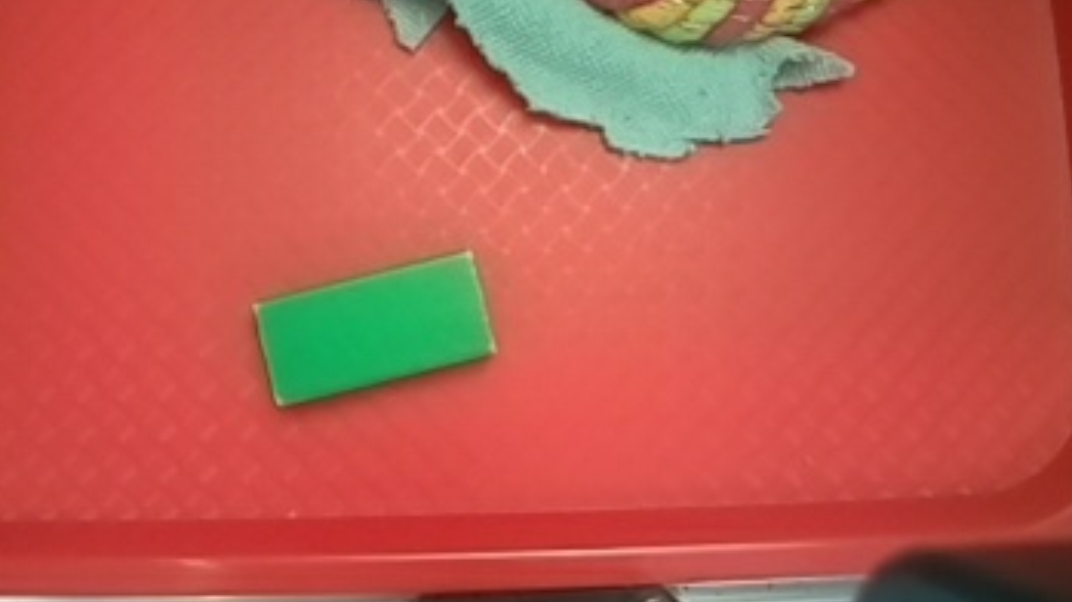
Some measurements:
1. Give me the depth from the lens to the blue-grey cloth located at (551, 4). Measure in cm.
26.3
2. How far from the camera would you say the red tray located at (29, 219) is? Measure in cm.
27.4
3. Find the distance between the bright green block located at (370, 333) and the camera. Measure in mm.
267
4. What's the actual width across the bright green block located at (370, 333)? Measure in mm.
28
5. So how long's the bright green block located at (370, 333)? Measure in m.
0.061
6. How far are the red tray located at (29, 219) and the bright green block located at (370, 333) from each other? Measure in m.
0.099
